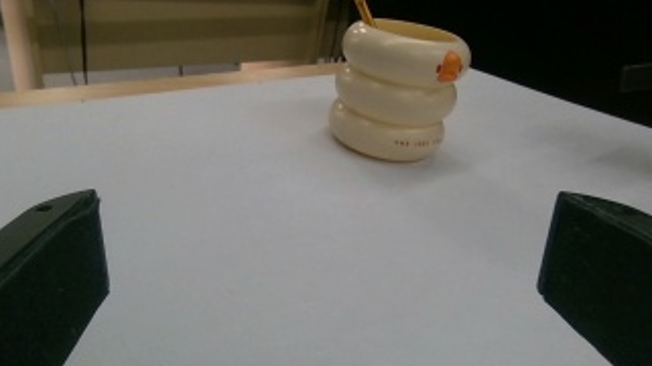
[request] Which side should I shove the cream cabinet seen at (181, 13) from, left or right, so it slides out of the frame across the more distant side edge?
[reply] Left.
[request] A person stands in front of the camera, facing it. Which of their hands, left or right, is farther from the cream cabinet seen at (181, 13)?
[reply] Left.
